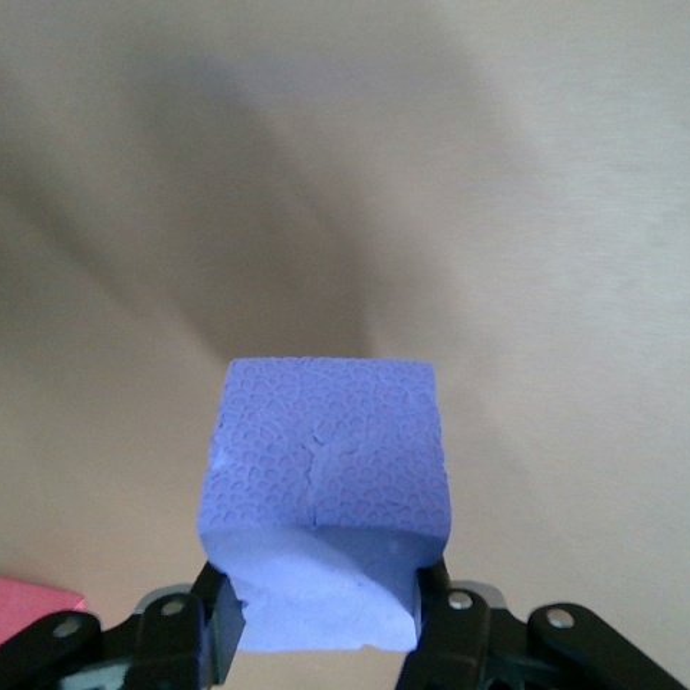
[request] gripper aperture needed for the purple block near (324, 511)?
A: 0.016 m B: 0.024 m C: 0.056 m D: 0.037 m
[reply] C
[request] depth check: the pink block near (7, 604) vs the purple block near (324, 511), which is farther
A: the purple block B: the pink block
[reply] B
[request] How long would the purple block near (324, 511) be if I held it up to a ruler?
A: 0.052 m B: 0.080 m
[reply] B
